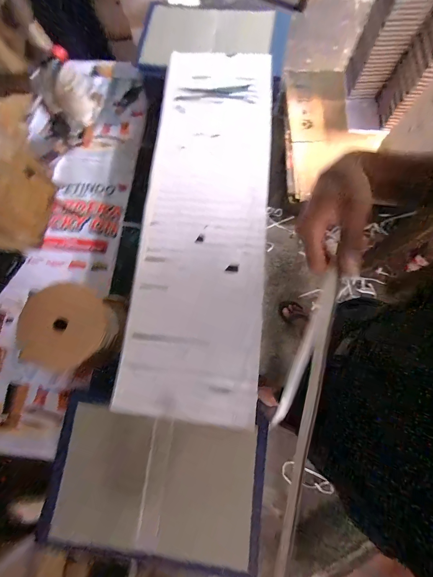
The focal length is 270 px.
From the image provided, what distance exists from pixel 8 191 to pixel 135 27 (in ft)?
5.230

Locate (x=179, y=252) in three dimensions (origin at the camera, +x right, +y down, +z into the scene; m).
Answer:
(-0.061, -0.059, 0.438)

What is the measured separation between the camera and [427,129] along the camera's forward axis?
1.095 metres

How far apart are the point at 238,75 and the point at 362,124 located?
1302 millimetres

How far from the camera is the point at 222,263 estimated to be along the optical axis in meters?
0.430

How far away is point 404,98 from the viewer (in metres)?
1.300

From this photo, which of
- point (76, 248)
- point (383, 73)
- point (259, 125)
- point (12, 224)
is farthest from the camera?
point (383, 73)

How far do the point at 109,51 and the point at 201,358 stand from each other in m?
1.941

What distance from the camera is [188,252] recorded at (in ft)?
1.437

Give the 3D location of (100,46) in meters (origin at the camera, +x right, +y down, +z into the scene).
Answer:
(-0.650, -1.355, 1.501)

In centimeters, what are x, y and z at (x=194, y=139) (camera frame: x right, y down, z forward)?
(-4.0, -27.7, 50.0)

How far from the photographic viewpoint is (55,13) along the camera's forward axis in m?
1.353

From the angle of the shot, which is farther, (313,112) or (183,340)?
(313,112)

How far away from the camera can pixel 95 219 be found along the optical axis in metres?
0.624

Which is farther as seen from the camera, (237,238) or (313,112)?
(313,112)

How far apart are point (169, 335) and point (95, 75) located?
81.0 centimetres

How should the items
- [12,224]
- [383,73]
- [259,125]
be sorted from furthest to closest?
1. [383,73]
2. [259,125]
3. [12,224]

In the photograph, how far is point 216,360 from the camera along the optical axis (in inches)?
15.60

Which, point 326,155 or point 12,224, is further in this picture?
point 326,155

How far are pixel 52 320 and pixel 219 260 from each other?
0.333m

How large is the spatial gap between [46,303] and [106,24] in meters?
1.702

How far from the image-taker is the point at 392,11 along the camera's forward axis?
1.123 meters

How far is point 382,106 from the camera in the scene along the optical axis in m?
1.386
